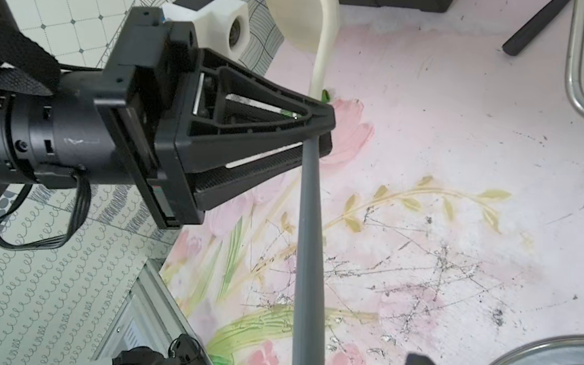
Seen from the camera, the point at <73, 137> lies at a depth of 168 mm.
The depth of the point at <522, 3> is 431 mm.
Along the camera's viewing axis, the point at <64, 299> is 668 mm out.
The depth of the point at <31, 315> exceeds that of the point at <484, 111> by 227 mm.
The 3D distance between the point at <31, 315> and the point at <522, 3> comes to 874 mm.
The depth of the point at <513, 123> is 392 mm.
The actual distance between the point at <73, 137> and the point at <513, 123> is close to 410 mm.
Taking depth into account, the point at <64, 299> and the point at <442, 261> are 654 mm apart.
